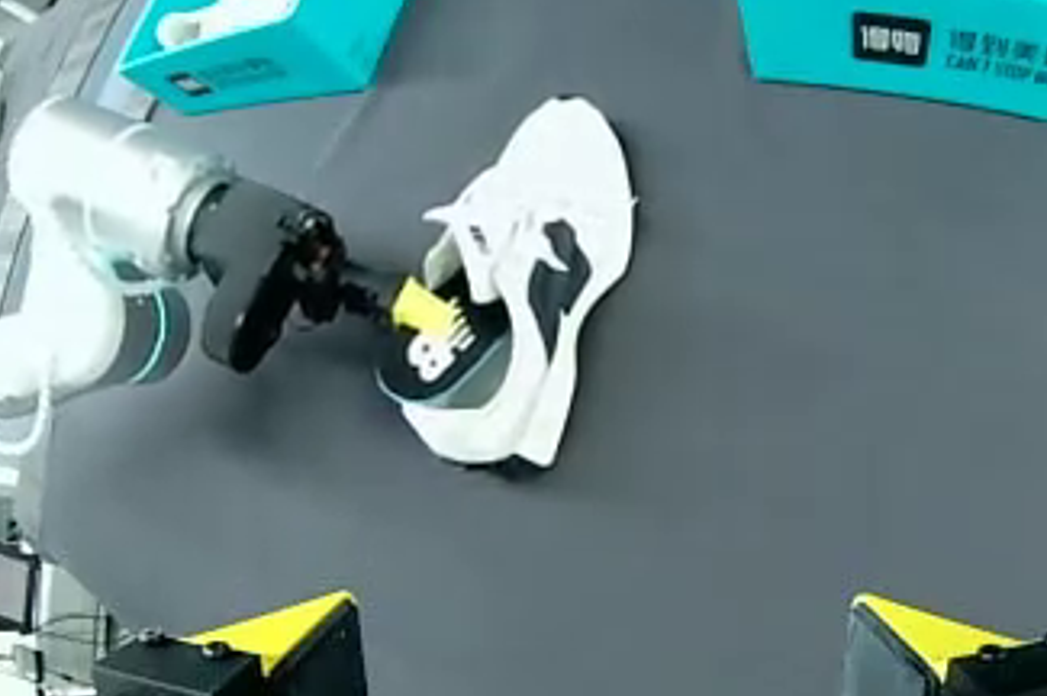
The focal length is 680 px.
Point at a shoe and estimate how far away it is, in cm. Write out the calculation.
Location: (539, 230)
Edges: (433, 249), (590, 308)
Size in pixels = √((590 - 433)² + (308 - 249)²) = 168 px
Physical size ≈ 11.8 cm
Depth = focal length × physical size / size in pixels = 680 × 11.8 / 168 = 47.8 cm
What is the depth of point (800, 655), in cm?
41.0
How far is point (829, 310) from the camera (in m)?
0.455
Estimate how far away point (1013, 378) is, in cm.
40.4
